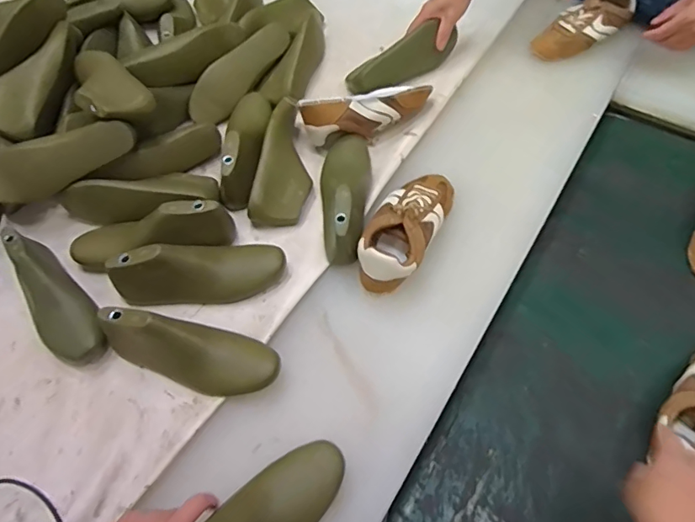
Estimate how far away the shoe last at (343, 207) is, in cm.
73.6
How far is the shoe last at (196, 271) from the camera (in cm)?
65.7
